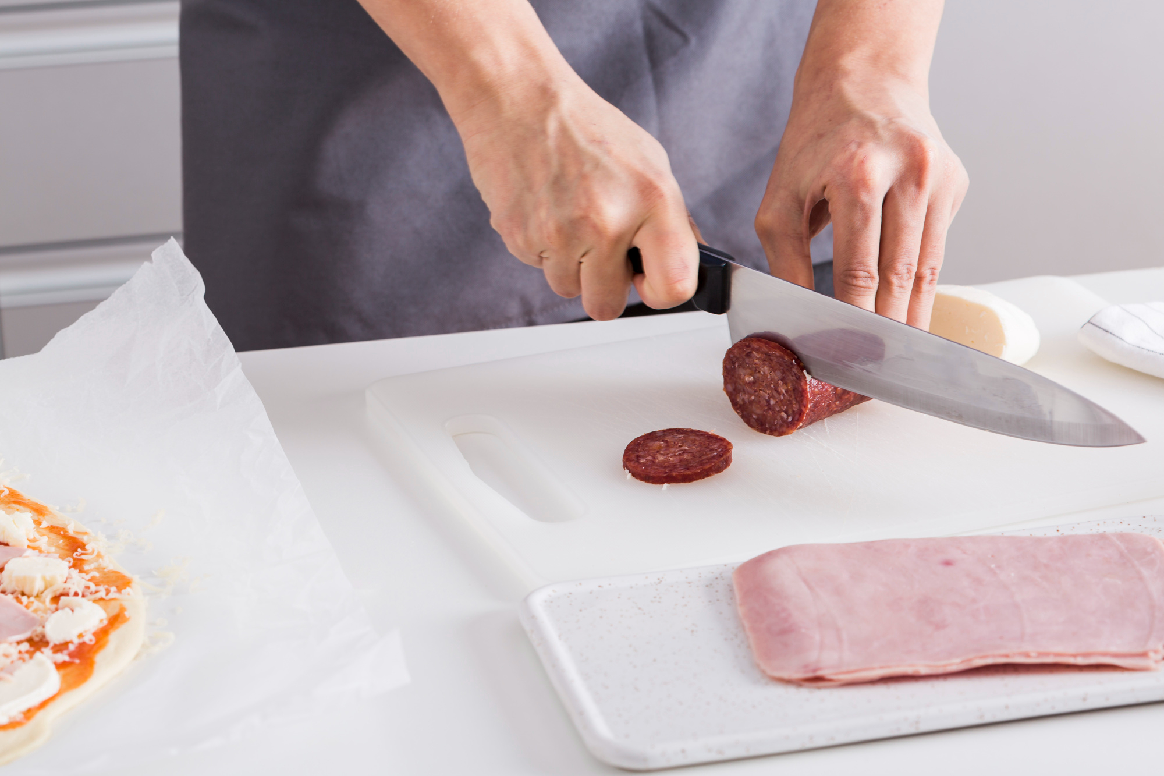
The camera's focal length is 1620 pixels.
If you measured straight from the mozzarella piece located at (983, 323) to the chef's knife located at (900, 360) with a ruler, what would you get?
11 cm

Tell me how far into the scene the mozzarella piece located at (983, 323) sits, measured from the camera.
80 cm

